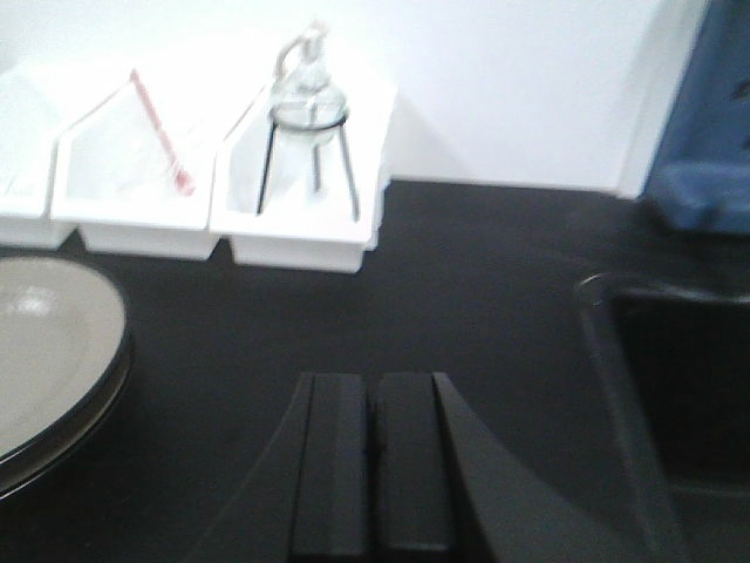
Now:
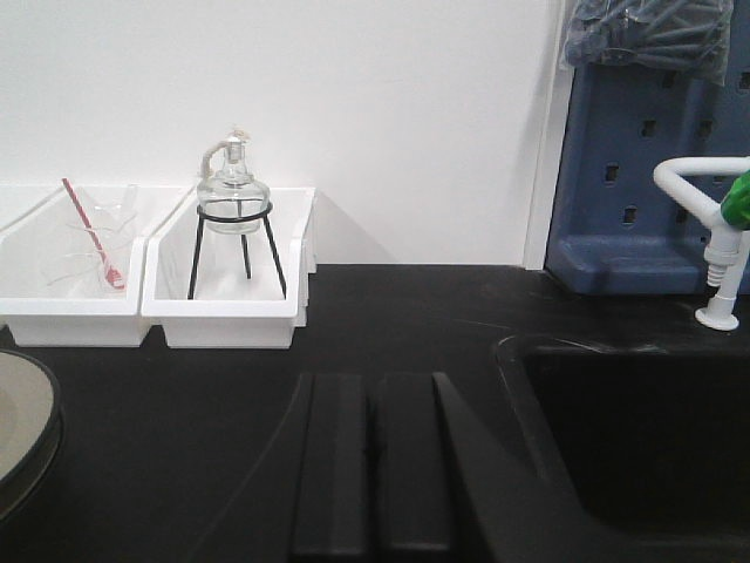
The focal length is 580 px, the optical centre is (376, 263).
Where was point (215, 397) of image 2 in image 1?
[282, 318]
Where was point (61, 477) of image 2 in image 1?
[135, 391]
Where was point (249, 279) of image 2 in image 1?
[319, 190]
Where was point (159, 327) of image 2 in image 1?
[227, 242]
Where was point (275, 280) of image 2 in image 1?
[347, 195]
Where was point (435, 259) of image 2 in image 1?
[519, 178]
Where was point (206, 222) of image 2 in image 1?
[278, 130]
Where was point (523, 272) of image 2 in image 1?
[617, 200]
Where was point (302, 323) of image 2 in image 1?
[373, 247]
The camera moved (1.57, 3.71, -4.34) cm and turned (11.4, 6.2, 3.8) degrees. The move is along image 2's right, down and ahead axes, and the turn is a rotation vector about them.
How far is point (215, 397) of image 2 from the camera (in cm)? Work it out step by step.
Match in image 1: (282, 318)
Lens distortion: small
Without the rotation = (282, 318) rotated by (-11.4, -6.2, -3.8) degrees = (219, 450)
Parallax in y = 450 − 397 = 53 px
Pixels from centre = 450 − 263 = 187 px
Depth = (focal length × move down − pixels from centre × move ahead) ÷ parallax = (580 × 3.71 − 187 × (-4.34)) ÷ 53 = (2151.8 − (-811.58)) ÷ 53 = 2963.38 ÷ 53 = 55.9 cm
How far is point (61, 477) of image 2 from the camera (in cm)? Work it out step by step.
Match in image 1: (135, 391)
Lens distortion: small
Without the rotation = (135, 391) rotated by (-11.4, -6.2, -3.8) degrees = (51, 551)
Parallax in y = 551 − 477 = 74 px
Pixels from centre = 551 − 263 = 288 px
Depth = (focal length × move down − pixels from centre × move ahead) ÷ parallax = (580 × 3.71 − 288 × (-4.34)) ÷ 74 = (2151.8 − (-1249.92)) ÷ 74 = 3401.72 ÷ 74 = 46.0 cm
